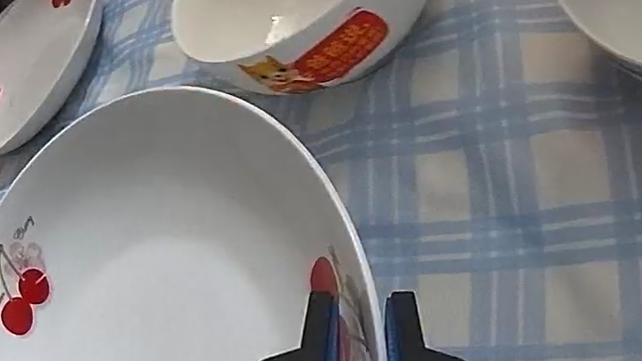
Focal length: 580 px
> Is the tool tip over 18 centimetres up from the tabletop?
No.
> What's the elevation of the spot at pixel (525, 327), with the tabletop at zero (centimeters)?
Its height is 0.0 centimetres.
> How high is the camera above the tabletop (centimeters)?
It's 20.9 centimetres up.
